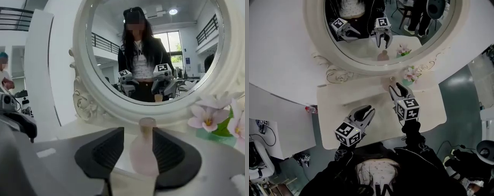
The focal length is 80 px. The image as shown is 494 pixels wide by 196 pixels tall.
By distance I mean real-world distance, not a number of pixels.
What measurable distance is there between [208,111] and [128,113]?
17.4 centimetres

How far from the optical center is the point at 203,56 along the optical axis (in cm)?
319.9

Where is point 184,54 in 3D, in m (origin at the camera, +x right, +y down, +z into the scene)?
(4.110, -2.891, 3.975)

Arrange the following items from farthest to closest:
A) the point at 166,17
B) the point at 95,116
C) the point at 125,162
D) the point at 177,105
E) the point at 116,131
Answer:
the point at 166,17, the point at 95,116, the point at 125,162, the point at 177,105, the point at 116,131

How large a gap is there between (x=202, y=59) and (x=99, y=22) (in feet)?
22.186

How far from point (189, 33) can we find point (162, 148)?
676.2 centimetres

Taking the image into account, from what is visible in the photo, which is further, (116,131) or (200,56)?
(200,56)

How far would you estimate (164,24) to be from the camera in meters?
3.608

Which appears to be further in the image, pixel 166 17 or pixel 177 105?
pixel 166 17

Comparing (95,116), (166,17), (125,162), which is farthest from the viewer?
(166,17)

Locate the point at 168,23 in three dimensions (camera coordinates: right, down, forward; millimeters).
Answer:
(2836, -4893, 3443)

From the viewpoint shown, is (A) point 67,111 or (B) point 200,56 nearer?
(A) point 67,111

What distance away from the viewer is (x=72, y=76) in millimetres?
367

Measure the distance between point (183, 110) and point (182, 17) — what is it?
6455 mm

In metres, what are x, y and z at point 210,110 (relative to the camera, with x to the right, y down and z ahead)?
(0.128, 0.024, 0.079)

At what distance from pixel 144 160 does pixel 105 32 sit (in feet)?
18.225

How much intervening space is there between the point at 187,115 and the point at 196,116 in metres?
0.038

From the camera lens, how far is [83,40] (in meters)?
0.261

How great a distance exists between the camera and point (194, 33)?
2944 mm

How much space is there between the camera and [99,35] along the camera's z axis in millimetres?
3764

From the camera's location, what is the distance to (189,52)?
12.325 ft

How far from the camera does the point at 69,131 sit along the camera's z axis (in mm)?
309

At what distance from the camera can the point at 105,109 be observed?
253 millimetres
